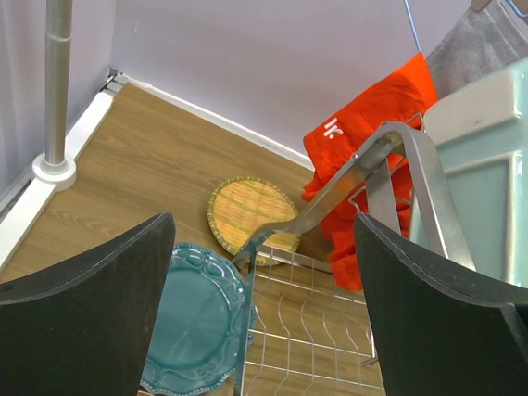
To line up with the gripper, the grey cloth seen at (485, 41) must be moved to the left in this image.
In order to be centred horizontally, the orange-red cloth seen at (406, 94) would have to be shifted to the left.
